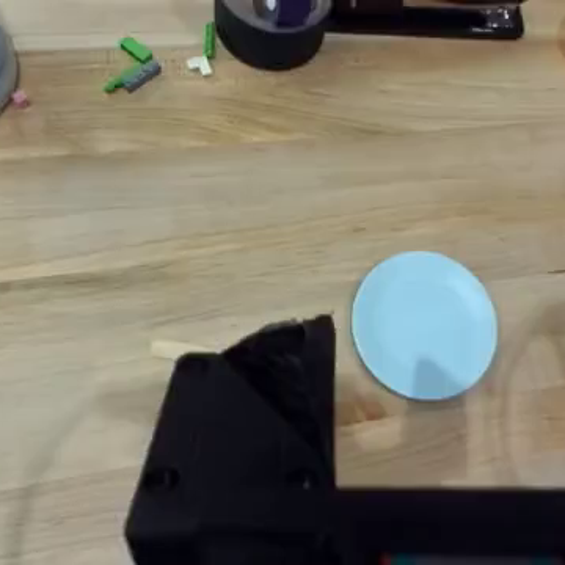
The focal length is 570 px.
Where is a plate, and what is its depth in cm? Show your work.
Pixel: (422, 313)
Edges: (424, 251), (424, 399)
Size in pixels = 399 − 251 = 148 px
Physical size ≈ 11.4 cm
Depth = focal length × physical size / size in pixels = 570 × 11.4 / 148 = 43.9 cm
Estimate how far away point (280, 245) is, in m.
0.439
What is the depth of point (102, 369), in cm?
39.2
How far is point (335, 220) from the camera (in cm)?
45.3
